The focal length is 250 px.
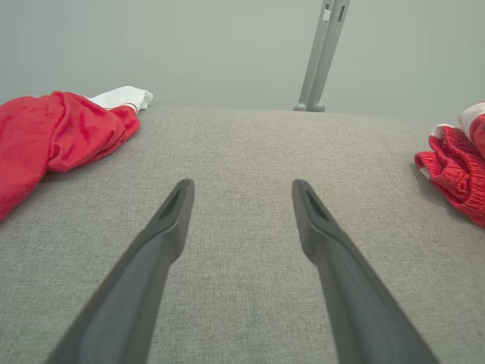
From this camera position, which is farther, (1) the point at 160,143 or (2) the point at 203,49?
(2) the point at 203,49

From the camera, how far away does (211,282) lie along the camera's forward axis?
17.2 cm

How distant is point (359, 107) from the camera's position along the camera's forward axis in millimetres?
781

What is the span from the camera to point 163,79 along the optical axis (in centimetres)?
61.5

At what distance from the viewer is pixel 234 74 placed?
64.2 cm

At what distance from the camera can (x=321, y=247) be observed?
0.268 feet

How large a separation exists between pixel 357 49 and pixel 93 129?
68.1 centimetres

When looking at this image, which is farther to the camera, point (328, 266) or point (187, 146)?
point (187, 146)

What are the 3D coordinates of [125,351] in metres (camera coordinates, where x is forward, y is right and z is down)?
(0.056, -0.027, 0.039)

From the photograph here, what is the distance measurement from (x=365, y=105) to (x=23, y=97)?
83.7 centimetres

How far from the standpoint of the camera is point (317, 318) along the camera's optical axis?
0.16m

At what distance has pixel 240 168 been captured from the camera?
10.32 inches

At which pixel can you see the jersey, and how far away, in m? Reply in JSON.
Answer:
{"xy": [3, 152], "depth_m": 0.200}

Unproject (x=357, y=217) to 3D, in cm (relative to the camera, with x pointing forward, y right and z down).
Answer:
(22.7, 10.4, 3.2)

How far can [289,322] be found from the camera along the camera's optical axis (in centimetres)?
15.9

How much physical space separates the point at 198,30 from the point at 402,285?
60.3cm

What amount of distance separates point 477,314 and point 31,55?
0.82m

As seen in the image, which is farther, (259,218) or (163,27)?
(163,27)
